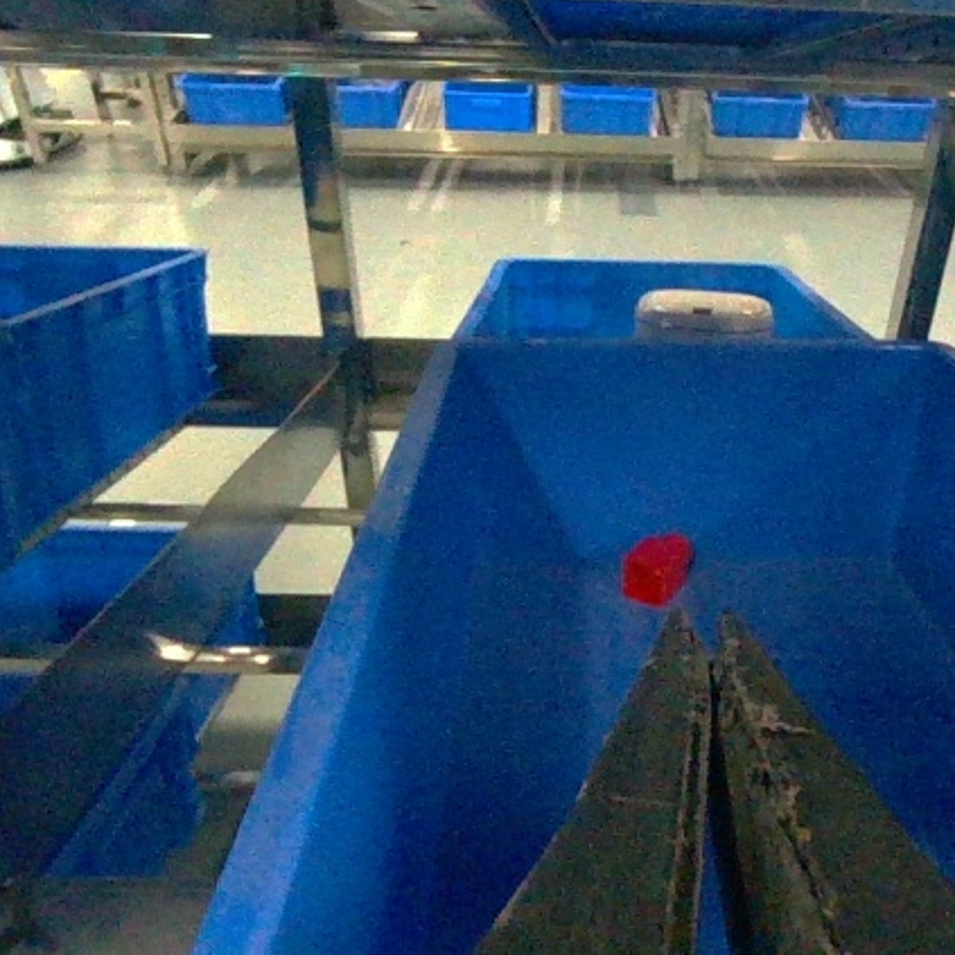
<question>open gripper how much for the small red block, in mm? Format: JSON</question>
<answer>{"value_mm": 44}</answer>
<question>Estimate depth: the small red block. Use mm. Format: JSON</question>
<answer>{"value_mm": 617}</answer>
